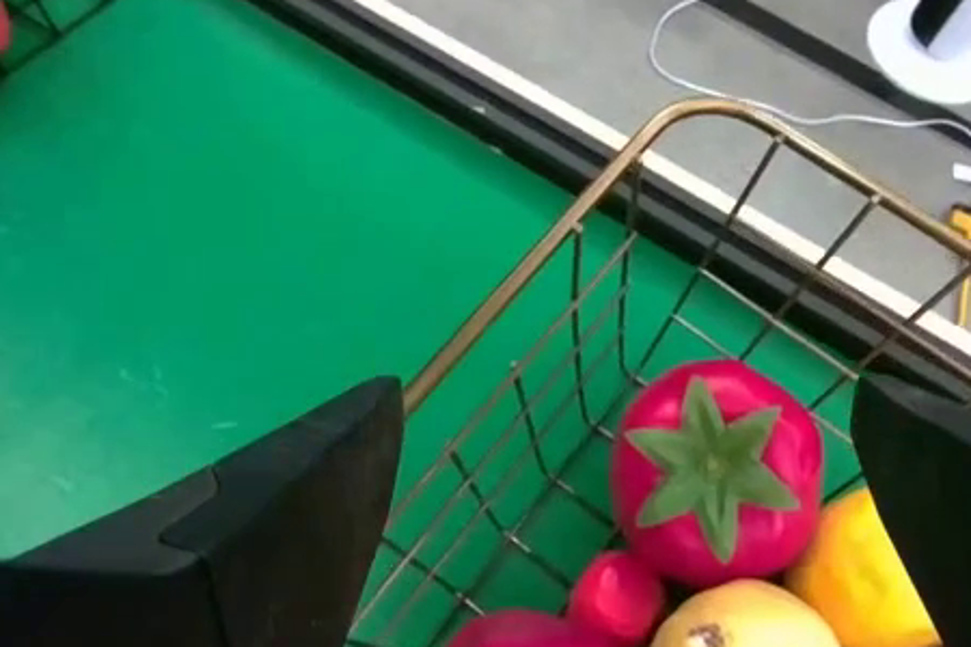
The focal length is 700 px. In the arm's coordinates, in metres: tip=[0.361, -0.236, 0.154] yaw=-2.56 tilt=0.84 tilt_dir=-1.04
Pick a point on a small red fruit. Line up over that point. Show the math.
Small red fruit: pixel (618, 592)
Spot straight below the gripper: (584, 549)
Error right in the image ≈ 0.008 m
Error up in the image ≈ -0.016 m
Image right, in the arm's axes = (cos(yaw), sin(yaw)) = (cos(-2.56), sin(-2.56)) = (-0.836, -0.549)
Image up, in the arm's axes = (-sin(yaw), cos(yaw)) = (0.549, -0.836)
Move = error right × image right + error up × image up = 0.008 × (-0.836, -0.549) + (-0.016) × (0.549, -0.836) = (-0.015, 0.009) m
New position = tip + move = (0.361, -0.236) + (-0.015, 0.009) = (0.346, -0.227) m
Length of the move = √((-0.015)² + 0.009²) = 0.017 m
Lined up before the move (within 0.02 m)? 0.017 < 0.02, so yes
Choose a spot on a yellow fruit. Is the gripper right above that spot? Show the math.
Yellow fruit: pixel (743, 637)
Spot straight below the gripper: (584, 549)
Error right in the image ≈ 0.036 m
Error up in the image ≈ -0.029 m
Image right, in the arm's axes = (cos(yaw), sin(yaw)) = (cos(-2.56), sin(-2.56)) = (-0.836, -0.549)
Image up, in the arm's axes = (-sin(yaw), cos(yaw)) = (0.549, -0.836)
Move = error right × image right + error up × image up = 0.036 × (-0.836, -0.549) + (-0.029) × (0.549, -0.836) = (-0.046, 0.004) m
New position = tip + move = (0.361, -0.236) + (-0.046, 0.004) = (0.315, -0.232) m
Length of the move = √((-0.046)² + 0.004²) = 0.046 m
Lined up (within 0.02 m)? 0.046 ≥ 0.02, so no
